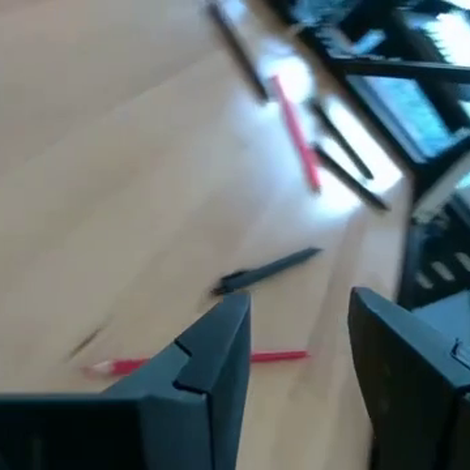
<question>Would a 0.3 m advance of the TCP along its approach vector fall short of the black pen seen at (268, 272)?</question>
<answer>No</answer>
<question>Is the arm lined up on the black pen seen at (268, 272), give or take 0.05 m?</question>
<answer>No</answer>
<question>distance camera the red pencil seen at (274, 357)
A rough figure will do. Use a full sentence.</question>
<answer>The depth at the red pencil seen at (274, 357) is 0.31 m.</answer>
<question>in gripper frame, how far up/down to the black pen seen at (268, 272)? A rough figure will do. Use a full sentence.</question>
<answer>The gripper's vertical error to the black pen seen at (268, 272), expressed in its own frame, is 0.09 m down.</answer>
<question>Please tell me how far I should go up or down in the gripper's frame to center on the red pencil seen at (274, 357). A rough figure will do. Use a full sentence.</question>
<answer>The TCP, moving up or down in the tool frame to center on the red pencil seen at (274, 357), needs to go 0.13 m down.</answer>
